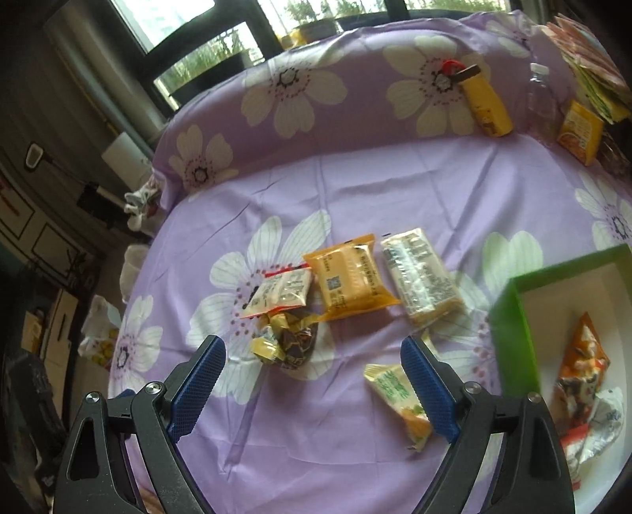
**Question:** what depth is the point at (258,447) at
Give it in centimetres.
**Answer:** 20.2

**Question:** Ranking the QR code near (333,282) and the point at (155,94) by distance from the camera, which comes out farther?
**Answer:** point at (155,94)

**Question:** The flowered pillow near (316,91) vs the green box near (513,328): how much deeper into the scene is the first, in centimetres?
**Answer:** 24.4

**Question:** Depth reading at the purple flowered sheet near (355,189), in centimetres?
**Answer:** 34.2

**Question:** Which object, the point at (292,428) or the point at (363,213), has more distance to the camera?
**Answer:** point at (363,213)

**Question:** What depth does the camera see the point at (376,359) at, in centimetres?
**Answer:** 21.5

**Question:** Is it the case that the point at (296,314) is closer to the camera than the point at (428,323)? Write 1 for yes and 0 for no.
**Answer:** 0

